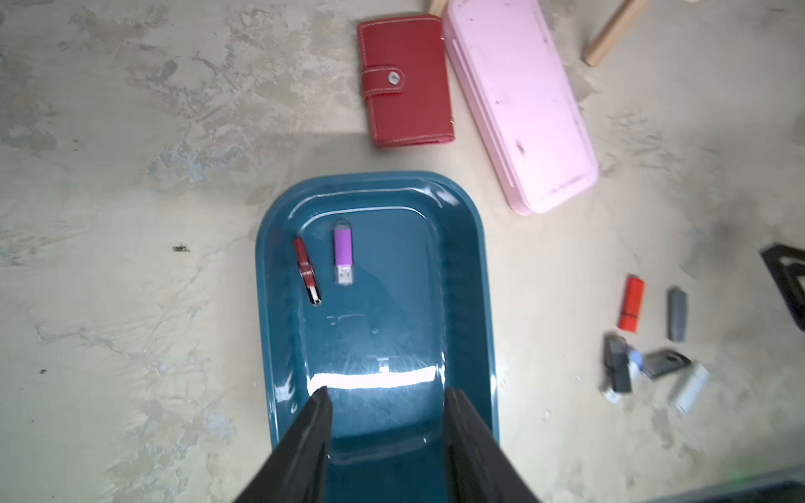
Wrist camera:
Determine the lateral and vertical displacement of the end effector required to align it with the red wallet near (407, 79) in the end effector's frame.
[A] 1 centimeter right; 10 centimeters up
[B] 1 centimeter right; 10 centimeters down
A
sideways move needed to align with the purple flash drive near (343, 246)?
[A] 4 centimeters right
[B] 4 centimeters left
B
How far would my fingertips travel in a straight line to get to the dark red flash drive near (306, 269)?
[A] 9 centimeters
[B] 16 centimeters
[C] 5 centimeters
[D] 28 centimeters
B
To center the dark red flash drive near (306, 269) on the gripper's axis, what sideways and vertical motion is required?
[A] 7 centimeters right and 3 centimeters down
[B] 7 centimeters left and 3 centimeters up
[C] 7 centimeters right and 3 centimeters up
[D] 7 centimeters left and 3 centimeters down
D
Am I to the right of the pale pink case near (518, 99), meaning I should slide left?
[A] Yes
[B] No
B
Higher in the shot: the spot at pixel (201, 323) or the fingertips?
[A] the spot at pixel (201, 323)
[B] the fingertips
A
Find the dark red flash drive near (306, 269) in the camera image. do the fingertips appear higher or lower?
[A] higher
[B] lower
B
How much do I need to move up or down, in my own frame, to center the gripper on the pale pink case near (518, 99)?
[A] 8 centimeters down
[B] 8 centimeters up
B
